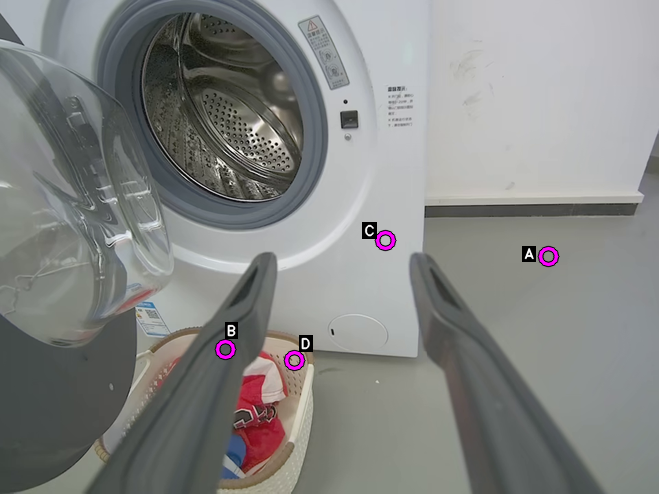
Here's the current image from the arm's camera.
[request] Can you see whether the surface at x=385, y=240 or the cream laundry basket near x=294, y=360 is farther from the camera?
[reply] When the surface at x=385, y=240 and the cream laundry basket near x=294, y=360 are compared by camera distance, the farther is the cream laundry basket near x=294, y=360.
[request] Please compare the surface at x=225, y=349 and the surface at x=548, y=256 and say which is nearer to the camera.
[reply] Weighing the surface at x=225, y=349 against the surface at x=548, y=256 for camera distance, the nearer is the surface at x=225, y=349.
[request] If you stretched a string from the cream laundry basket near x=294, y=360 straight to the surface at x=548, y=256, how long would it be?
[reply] The Euclidean distance from the cream laundry basket near x=294, y=360 to the surface at x=548, y=256 measures 74.1 cm.
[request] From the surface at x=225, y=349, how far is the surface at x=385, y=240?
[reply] distance from the surface at x=225, y=349 to the surface at x=385, y=240 is roughly 44.5 cm
